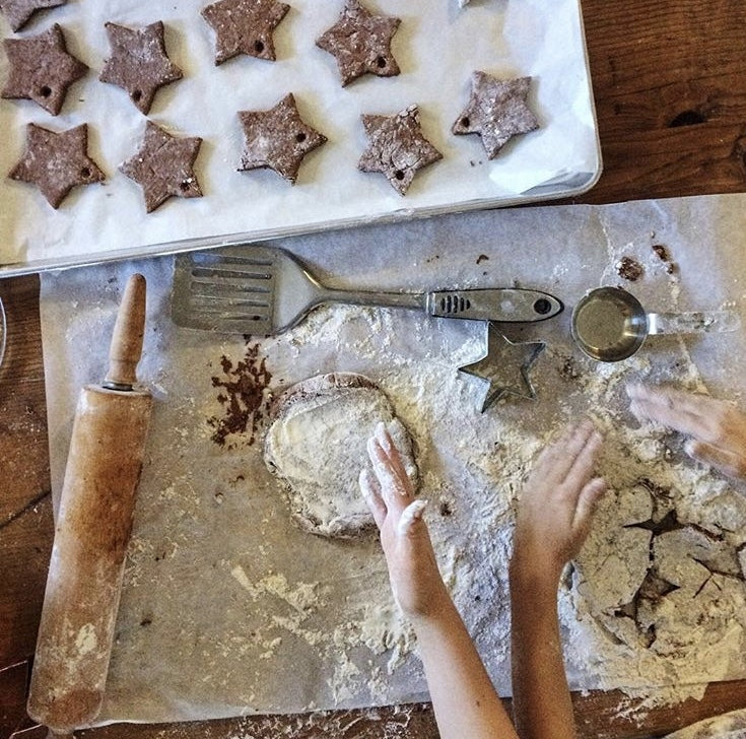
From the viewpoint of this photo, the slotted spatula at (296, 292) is 93.0 centimeters away.
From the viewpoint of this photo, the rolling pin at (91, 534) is 88.6 centimeters away.
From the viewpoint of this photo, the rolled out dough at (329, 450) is 92.3 centimeters away.
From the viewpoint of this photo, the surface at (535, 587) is 90.2 centimeters away.
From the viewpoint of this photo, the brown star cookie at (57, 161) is 92.3 centimeters away.
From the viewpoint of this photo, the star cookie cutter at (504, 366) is 91.1 centimeters away.
